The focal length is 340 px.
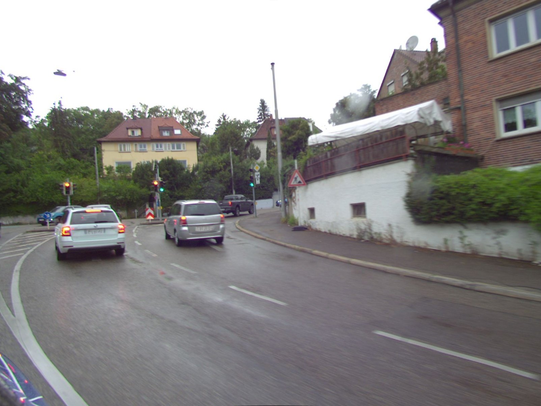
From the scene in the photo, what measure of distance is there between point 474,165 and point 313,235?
257 inches

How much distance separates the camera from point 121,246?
9.36 m

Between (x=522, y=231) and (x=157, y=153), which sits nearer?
(x=522, y=231)

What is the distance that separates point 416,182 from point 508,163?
4.99 meters

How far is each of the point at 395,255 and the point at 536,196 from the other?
361cm

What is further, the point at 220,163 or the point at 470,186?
the point at 220,163

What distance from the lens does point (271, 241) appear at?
13.5m

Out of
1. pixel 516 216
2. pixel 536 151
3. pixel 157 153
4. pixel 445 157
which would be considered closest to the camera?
pixel 516 216

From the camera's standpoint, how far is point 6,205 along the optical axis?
128 ft

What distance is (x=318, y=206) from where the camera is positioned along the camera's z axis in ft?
44.9

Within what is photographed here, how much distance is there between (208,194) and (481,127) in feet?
131

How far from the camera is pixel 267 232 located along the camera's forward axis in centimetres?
1678

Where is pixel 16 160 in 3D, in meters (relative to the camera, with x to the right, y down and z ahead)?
(-34.68, -5.58, 46.64)

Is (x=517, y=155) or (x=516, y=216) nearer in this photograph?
(x=516, y=216)

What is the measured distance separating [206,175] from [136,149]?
15047 millimetres

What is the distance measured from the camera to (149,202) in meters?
50.1

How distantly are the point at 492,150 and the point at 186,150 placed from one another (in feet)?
168

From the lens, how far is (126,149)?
5504 cm

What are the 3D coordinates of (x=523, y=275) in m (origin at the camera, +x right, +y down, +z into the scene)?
(5.36, 1.50, 7.07)

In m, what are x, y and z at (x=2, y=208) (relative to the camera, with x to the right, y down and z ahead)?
(-31.12, 0.64, 39.71)

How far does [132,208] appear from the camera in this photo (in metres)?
46.5

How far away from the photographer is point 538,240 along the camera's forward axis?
7.05 meters

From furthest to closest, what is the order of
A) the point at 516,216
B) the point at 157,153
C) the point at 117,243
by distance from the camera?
1. the point at 157,153
2. the point at 117,243
3. the point at 516,216
